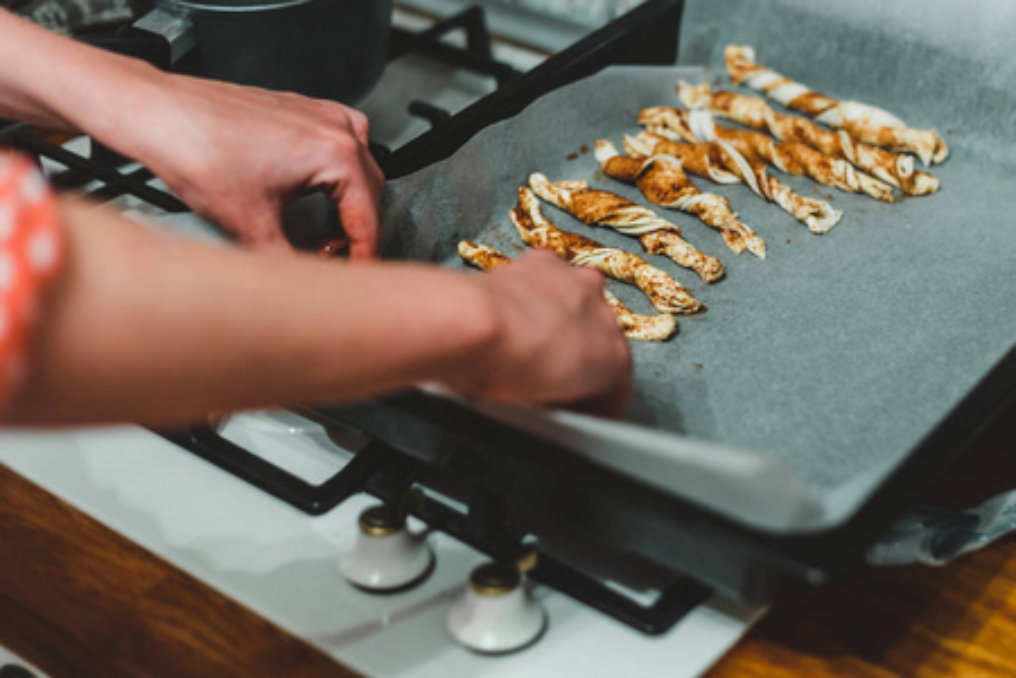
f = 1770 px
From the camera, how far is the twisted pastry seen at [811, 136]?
Approx. 107.7 centimeters.
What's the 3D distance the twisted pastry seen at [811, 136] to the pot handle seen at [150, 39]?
Approx. 39.7 centimeters.
